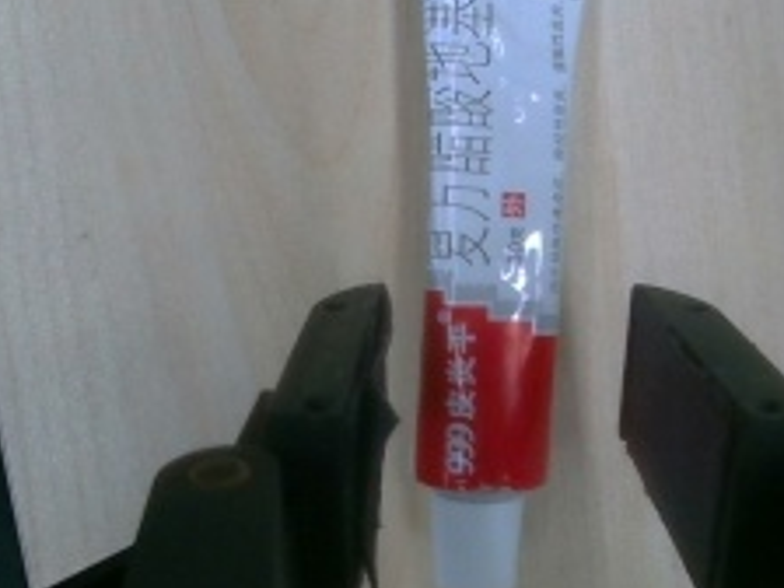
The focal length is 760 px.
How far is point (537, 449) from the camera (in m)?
0.10
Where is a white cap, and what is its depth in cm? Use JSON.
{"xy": [477, 516], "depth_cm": 10.7}
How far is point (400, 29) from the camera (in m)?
0.12
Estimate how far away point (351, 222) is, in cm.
12.9
